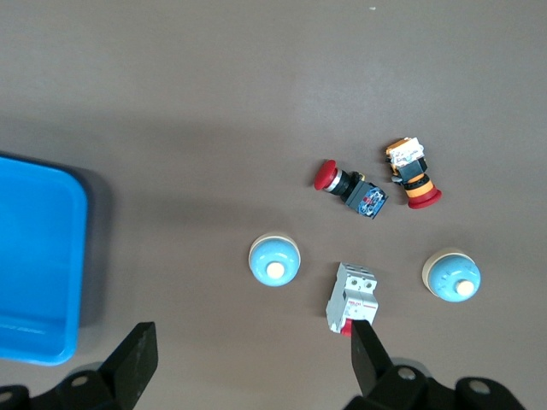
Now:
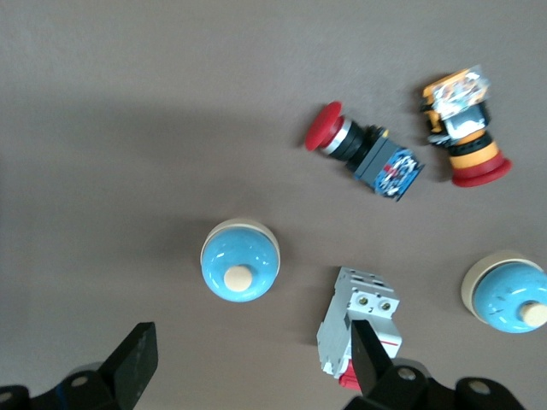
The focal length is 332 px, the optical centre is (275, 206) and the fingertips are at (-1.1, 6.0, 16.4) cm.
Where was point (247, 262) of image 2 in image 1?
[280, 260]
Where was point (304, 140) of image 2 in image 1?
[313, 183]
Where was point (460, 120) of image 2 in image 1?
[408, 168]
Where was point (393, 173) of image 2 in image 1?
[369, 202]
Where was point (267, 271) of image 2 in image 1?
[292, 266]
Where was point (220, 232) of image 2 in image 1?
[263, 242]
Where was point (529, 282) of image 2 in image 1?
[461, 267]
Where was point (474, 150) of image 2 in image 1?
[419, 186]
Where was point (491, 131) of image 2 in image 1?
[427, 174]
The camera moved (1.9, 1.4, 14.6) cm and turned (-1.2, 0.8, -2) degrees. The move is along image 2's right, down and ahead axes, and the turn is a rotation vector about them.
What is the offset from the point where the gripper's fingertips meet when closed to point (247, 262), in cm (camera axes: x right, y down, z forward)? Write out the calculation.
Same point in image 1: (280, 260)
Lens distortion: small
Without the rotation = (280, 260) rotated by (1.2, -0.8, 2) degrees = (274, 253)
Shift in x = 274 - 247 = 27 px
Pixels from centre = 274 - 275 = -1 px
Depth = (focal length * move right - pixels from centre * move ahead) / shift = (332 * 1.9 - (-1) * 14.6) / 27 = (630.8 - (-14.6)) / 27 = 645.4 / 27 = 23.9 cm
Right of the camera = (x - centre x) * depth / focal length = (247 - 275) * 23.9 / 332 = -2.0 cm
Down from the camera = (y - centre y) * depth / focal length = (262 - 206) * 23.9 / 332 = 4.0 cm
From the fingertips = (right, down, depth) - fingertips = (-2.0, 4.0, 23.9) - (-1.1, 6.0, 16.4) = (-0.9, -2.0, 7.5) cm
Is that point where the fingertips would close? no
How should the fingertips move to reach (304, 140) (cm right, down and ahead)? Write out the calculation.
Same point in image 1: (313, 183)
Lens distortion: small
Without the rotation = (313, 183) rotated by (1.2, -0.8, 2) degrees = (309, 177)
Shift in y = 177 - 140 = 37 px
Pixels from centre = 177 - 206 = -29 px
Depth = (focal length * move down - pixels from centre * move ahead) / shift = (332 * 1.4 - (-29) * 14.6) / 37 = (464.8 - (-423.4)) / 37 = 888.2 / 37 = 24.0 cm
Right of the camera = (x - centre x) * depth / focal length = (304 - 275) * 24.0 / 332 = 2.1 cm
Down from the camera = (y - centre y) * depth / focal length = (140 - 206) * 24.0 / 332 = -4.8 cm
From the fingertips = (right, down, depth) - fingertips = (2.1, -4.8, 24.0) - (-1.1, 6.0, 16.4) = (3.2, -10.8, 7.6) cm
Is that point where the fingertips would close? no
